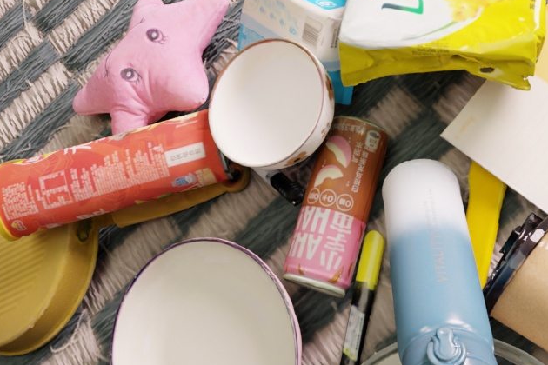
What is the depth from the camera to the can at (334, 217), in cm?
68.3
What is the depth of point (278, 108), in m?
0.658
